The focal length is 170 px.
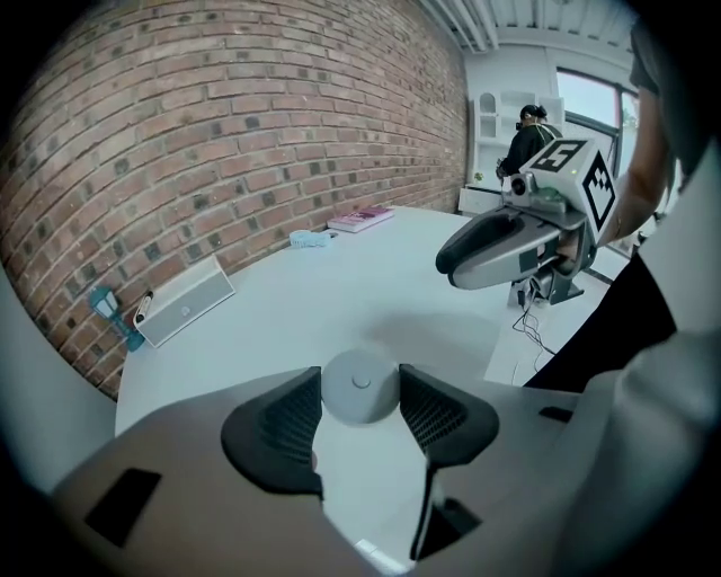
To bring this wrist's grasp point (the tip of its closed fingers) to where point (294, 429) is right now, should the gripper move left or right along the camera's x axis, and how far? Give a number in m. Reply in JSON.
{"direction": "left", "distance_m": 0.036}

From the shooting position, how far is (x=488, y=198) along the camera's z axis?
4.296ft

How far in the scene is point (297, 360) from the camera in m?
0.220

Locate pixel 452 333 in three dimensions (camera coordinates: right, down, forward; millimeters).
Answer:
(138, 70, 227)

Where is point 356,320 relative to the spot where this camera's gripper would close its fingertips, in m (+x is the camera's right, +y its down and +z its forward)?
(-0.011, 0.003, 0.158)

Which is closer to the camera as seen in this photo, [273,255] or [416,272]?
[416,272]

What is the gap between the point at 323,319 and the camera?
0.909ft

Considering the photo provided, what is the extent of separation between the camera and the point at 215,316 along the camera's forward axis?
305mm

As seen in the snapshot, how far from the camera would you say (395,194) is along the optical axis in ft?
2.972

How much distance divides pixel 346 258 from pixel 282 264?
0.605 feet

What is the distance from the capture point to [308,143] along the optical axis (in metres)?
0.460

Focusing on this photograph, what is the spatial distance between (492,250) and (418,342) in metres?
0.155

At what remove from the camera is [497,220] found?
14.5cm

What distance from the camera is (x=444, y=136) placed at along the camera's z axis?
3.594 feet

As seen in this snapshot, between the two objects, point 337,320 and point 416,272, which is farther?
point 416,272

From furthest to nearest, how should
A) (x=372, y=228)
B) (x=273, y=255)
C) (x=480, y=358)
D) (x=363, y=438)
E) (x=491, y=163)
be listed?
(x=491, y=163), (x=372, y=228), (x=273, y=255), (x=480, y=358), (x=363, y=438)

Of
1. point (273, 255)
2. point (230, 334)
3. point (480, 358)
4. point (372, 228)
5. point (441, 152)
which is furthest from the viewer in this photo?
point (441, 152)

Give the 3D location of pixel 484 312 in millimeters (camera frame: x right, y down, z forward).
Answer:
(212, 46, 246)

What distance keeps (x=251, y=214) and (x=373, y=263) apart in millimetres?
388

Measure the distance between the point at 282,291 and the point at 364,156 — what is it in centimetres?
68.1

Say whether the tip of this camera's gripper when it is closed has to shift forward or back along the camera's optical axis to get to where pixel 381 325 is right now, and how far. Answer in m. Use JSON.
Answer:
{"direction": "forward", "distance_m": 0.146}

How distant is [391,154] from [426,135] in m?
0.490

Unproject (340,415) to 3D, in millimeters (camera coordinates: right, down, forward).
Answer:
(-10, 72, 80)

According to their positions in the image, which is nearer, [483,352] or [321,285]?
[483,352]

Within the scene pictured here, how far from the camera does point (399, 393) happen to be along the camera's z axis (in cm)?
9.0

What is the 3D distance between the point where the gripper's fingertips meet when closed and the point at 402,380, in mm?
28

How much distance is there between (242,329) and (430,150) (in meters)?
1.515
